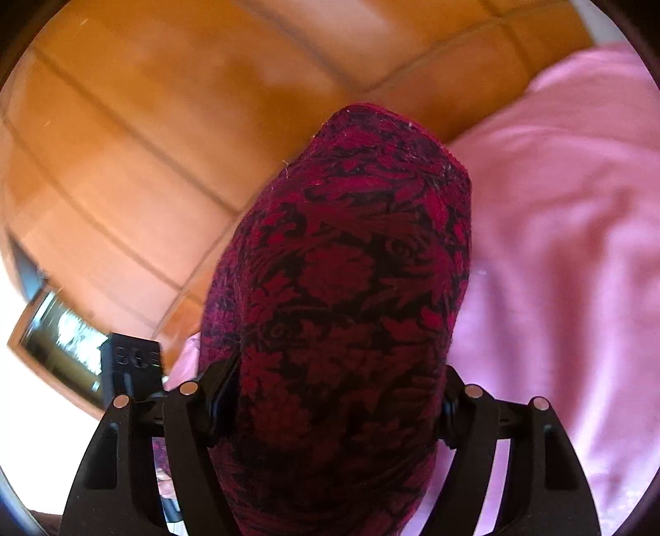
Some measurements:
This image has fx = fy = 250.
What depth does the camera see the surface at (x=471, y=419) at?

2.5 in

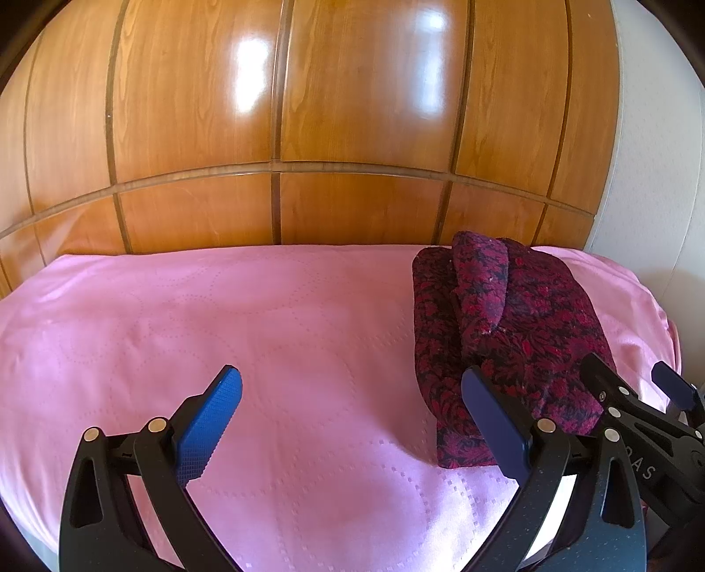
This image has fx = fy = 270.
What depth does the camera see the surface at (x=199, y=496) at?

5.8 in

